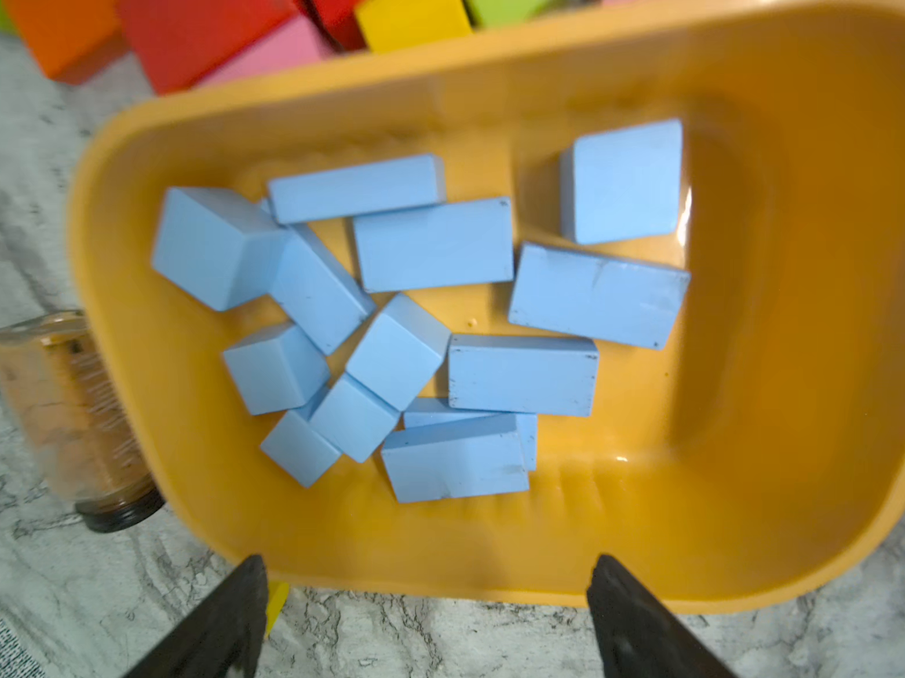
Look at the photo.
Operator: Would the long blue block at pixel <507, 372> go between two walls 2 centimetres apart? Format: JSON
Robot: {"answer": false}
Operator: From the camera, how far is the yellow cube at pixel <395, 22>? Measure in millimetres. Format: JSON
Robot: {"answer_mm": 114}
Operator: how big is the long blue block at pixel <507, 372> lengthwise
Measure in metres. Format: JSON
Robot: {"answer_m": 0.059}
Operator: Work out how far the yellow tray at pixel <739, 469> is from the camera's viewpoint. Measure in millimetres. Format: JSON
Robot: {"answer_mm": 156}
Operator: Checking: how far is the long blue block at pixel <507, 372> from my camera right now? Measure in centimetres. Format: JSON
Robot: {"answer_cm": 16.1}
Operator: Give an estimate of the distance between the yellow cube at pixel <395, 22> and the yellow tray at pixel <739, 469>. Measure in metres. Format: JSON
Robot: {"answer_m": 0.195}
